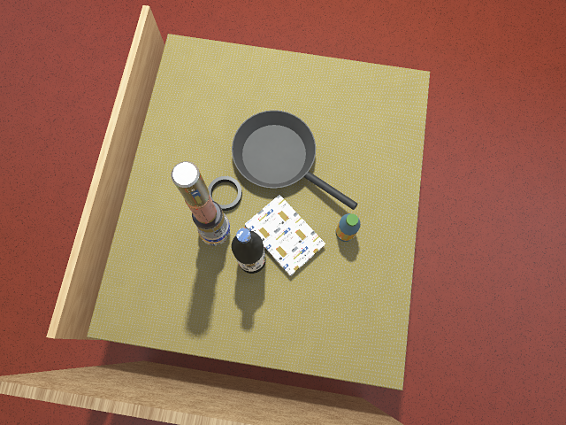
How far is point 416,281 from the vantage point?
190.9 cm

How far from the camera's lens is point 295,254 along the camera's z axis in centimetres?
126.5

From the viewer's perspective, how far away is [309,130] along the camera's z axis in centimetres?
134.5

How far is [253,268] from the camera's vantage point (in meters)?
1.202

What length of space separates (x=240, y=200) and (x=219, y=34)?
1.228 m

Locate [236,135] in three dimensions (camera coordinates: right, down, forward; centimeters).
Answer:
(-13.3, -22.0, 134.4)

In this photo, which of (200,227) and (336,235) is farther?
(336,235)

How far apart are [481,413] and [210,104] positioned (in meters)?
1.502

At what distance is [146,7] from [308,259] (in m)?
0.881

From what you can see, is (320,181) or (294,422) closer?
(294,422)

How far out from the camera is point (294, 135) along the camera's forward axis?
1385 millimetres

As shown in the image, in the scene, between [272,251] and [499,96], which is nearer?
[272,251]

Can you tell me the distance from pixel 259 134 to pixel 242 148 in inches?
2.64

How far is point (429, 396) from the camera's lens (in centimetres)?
178.8

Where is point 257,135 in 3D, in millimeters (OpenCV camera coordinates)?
(-75, -226, 1385)

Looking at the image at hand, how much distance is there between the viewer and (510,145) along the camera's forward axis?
6.805 feet

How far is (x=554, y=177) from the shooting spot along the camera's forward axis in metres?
2.033
